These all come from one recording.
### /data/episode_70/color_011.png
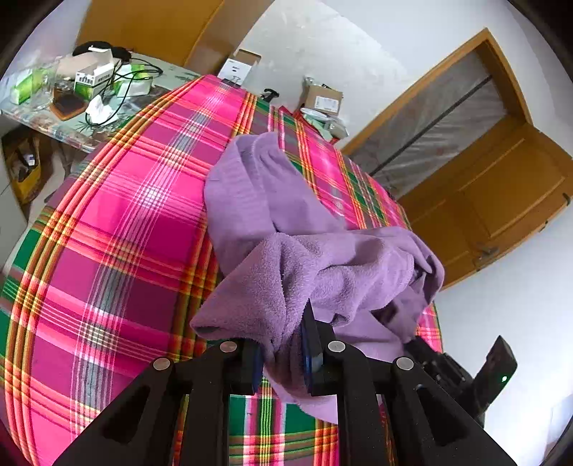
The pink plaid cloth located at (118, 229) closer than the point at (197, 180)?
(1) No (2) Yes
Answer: 2
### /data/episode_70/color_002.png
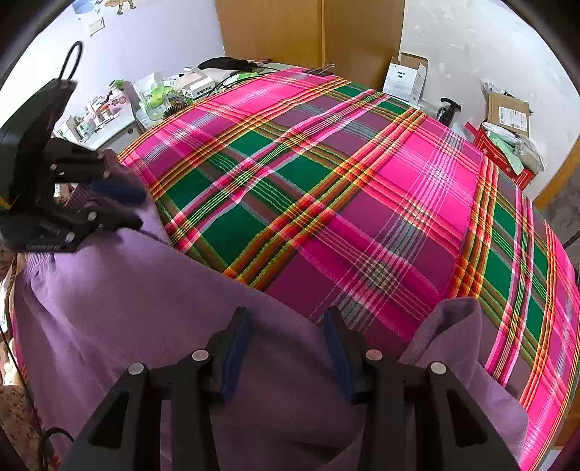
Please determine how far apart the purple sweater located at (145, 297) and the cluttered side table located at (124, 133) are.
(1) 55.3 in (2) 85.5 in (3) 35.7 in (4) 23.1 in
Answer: 3
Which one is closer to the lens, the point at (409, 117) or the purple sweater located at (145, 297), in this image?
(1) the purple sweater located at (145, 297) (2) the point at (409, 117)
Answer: 1
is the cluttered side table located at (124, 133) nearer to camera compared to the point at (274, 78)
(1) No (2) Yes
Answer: 1
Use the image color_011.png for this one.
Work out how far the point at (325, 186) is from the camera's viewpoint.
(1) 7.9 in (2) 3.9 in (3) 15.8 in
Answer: 3
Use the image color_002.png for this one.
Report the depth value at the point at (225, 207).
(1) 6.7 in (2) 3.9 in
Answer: 1
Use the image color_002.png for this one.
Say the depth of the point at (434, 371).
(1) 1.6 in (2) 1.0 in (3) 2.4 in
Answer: 3
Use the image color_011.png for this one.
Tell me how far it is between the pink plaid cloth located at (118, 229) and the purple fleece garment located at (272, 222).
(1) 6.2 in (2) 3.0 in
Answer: 1
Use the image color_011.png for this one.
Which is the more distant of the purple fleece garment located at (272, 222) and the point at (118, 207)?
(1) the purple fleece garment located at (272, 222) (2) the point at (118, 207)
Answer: 1
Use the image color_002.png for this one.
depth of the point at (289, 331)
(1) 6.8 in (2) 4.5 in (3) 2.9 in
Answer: 2
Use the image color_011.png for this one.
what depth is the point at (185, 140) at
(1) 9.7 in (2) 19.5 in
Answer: 1
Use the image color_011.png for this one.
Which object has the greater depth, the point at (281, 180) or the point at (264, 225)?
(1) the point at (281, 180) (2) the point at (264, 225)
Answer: 1
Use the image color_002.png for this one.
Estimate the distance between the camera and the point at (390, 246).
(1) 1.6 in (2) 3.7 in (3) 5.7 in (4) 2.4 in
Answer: 3
